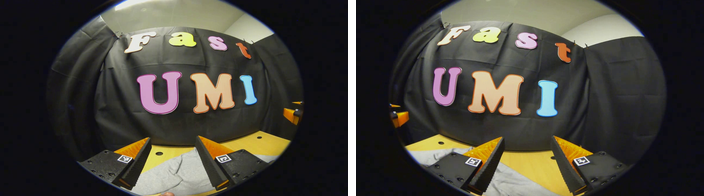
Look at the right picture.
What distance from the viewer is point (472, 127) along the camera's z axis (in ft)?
1.820

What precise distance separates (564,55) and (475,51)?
0.848 m

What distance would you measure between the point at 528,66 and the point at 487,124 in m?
0.586

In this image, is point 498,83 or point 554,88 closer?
point 498,83

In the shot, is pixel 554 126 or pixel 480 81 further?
pixel 554 126

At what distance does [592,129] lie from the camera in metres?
0.696

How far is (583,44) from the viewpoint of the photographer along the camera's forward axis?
1.196 meters

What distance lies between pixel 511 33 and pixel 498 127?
38.59 inches

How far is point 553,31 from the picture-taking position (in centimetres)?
188.5

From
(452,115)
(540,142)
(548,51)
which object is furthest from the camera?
(548,51)

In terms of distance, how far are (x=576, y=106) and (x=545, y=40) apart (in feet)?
2.703

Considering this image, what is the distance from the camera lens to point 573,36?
1.483m

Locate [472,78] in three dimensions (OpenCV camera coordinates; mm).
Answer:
(-405, -162, 559)

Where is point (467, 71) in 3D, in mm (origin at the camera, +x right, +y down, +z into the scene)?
(-449, -216, 534)

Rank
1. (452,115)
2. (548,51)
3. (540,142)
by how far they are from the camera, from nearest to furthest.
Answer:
(452,115) → (540,142) → (548,51)

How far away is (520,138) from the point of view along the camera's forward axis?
2.106ft

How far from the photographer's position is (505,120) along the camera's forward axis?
2.079 ft

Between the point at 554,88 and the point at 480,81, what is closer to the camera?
the point at 480,81

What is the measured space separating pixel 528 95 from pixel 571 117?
450mm

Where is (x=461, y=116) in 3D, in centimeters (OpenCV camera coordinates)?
(-49.0, 14.7, 52.8)

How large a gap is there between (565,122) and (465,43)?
3.778ft

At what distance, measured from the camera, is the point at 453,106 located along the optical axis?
499mm

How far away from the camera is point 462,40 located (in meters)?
0.458
